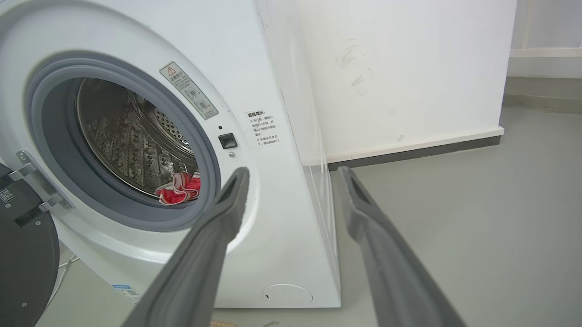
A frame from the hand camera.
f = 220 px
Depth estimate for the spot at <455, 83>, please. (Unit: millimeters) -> 751 mm from the camera.
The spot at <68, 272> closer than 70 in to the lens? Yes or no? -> Yes
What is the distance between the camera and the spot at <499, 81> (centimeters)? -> Its depth is about 72.6 cm.
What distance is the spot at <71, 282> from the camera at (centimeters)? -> Estimated at 85.2 cm.
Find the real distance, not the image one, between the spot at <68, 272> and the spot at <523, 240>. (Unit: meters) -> Roughly 1.603 m.
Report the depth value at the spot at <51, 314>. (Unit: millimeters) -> Looks like 740 mm.
